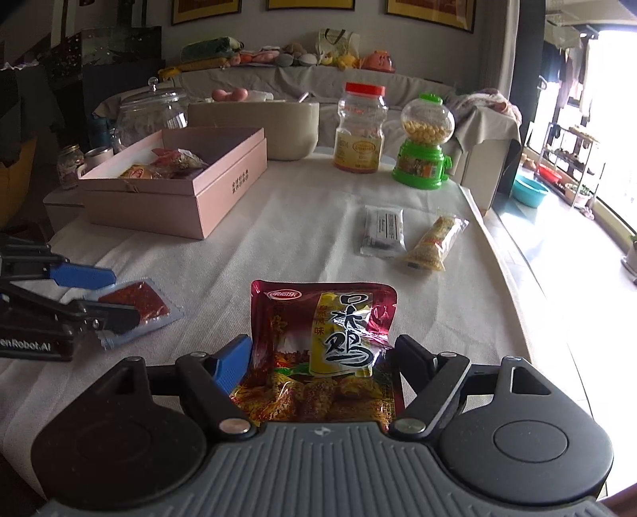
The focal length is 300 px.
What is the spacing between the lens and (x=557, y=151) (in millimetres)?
2481

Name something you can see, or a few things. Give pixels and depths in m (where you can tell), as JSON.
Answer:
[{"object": "yellow snack bar", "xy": [434, 242], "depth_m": 0.280}, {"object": "glass jar", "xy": [153, 111]}, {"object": "silver packet", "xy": [383, 231], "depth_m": 0.313}, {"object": "green candy dispenser", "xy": [424, 147], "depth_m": 0.416}, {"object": "beige bowl", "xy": [255, 122], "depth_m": 0.429}, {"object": "red-lidded jar", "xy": [360, 131], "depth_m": 0.431}]

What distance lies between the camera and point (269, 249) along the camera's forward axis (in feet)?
0.94

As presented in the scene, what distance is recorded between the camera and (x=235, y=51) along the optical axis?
180.9 cm

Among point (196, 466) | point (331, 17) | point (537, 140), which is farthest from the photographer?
point (537, 140)

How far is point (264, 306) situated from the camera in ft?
0.46

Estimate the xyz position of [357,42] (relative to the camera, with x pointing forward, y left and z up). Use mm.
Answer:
(1689, -255, 1670)

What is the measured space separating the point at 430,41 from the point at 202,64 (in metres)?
1.77

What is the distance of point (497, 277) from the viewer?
0.876ft

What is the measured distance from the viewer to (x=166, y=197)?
10.44 inches

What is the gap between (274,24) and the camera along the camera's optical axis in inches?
67.27

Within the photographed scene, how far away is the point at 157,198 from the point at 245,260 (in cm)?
12.0

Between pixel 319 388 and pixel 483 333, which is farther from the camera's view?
pixel 483 333

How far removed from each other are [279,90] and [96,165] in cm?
167.8

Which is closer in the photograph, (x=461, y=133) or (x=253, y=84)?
(x=461, y=133)

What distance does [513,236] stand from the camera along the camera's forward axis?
1.51 meters

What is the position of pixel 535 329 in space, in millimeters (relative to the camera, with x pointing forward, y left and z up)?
(940, -842, -233)

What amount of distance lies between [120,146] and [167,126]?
6.14 inches
